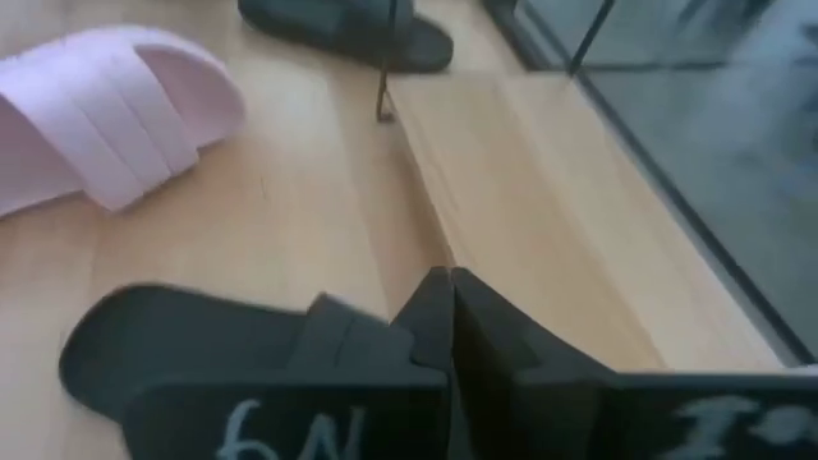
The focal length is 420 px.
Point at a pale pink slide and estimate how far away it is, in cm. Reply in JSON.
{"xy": [120, 97], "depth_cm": 25.4}
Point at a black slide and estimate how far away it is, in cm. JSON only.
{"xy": [341, 26], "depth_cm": 42.4}
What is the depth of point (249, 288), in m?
0.284
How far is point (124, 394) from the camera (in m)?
0.210
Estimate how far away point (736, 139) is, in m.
1.992
